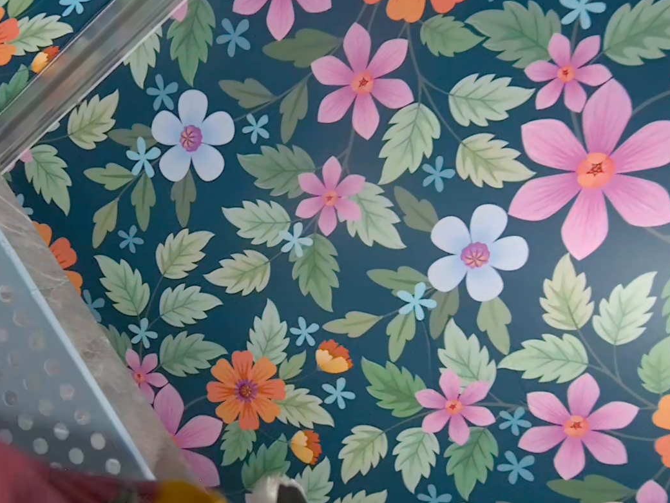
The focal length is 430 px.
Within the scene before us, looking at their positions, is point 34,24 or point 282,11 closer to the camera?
point 34,24

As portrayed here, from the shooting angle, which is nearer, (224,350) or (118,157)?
(118,157)

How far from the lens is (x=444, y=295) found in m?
0.49

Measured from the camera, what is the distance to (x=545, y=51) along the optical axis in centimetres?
45.9

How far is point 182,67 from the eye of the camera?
1.408 feet

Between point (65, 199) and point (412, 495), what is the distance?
1.657 ft

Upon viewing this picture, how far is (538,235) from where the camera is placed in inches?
19.12

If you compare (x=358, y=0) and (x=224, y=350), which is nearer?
(x=358, y=0)

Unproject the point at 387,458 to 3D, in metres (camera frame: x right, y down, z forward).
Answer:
(0.052, 0.218, 0.514)

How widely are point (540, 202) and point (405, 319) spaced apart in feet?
0.53

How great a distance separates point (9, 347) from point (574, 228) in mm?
488

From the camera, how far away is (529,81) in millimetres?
462

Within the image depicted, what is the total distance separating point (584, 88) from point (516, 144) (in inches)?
2.62

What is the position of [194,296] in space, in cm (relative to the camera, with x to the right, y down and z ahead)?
(-15.9, 4.8, 46.5)

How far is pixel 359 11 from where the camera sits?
0.44 m

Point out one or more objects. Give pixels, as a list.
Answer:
- maroon sock [17, 477]

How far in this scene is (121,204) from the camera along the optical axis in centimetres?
44.2

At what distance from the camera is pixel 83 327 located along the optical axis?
1.178ft
